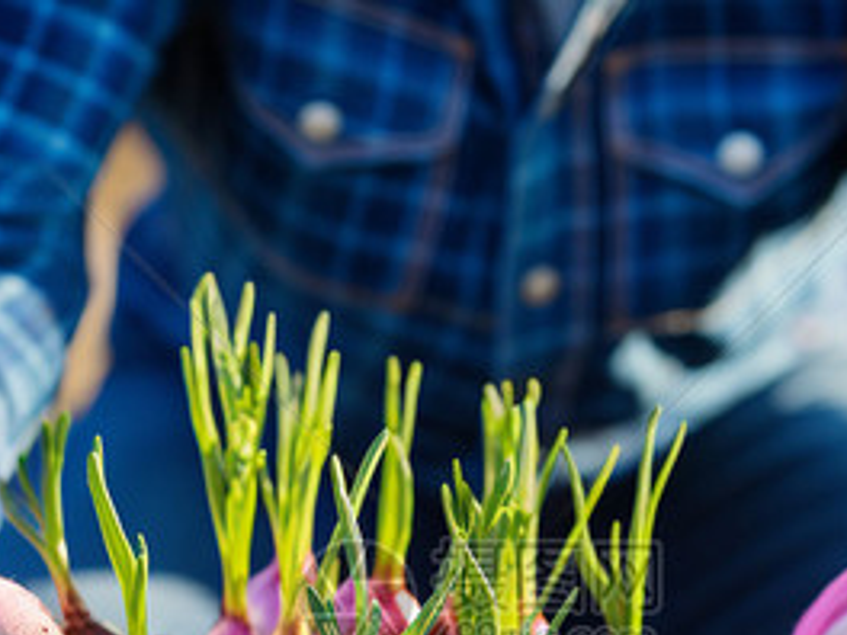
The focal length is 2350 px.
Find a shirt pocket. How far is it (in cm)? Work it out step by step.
Location: (717, 158)
Opposite edges: (611, 319), (810, 43)
Apparent size = sqrt((810 - 611)^2 + (319 - 43)^2) = 340 px
Real size: about 14.8 cm
Depth = focal length * real size / apparent size = 2350 * 14.8 / 340 = 102.3 cm
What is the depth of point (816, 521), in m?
1.05
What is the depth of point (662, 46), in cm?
100.6
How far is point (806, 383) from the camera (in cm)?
113.6
